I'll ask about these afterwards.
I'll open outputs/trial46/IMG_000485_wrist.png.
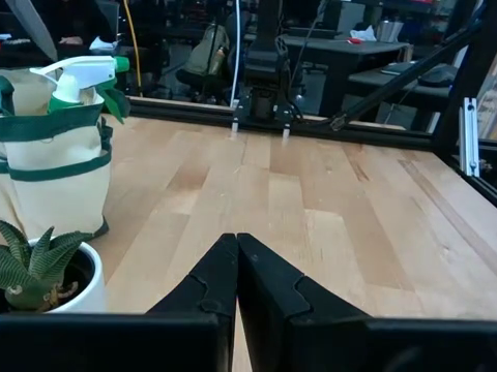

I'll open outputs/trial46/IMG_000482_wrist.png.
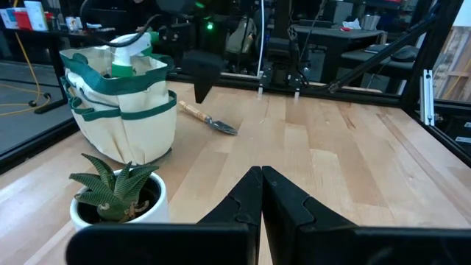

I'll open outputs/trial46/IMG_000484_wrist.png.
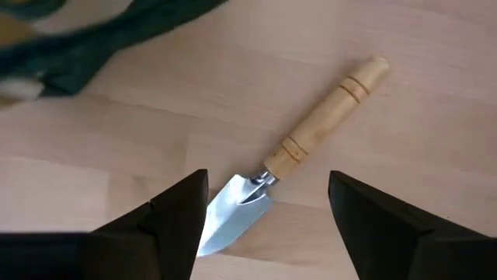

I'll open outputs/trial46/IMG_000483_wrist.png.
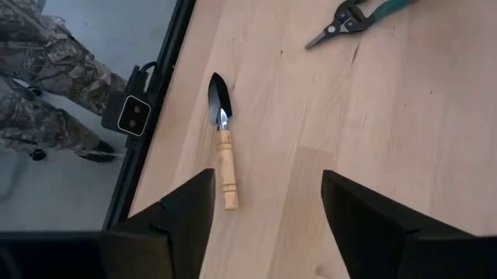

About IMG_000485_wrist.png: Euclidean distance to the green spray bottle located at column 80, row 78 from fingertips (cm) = 30
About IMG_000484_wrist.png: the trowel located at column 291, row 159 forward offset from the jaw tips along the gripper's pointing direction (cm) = 5
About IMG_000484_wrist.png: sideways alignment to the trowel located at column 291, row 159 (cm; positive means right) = 2
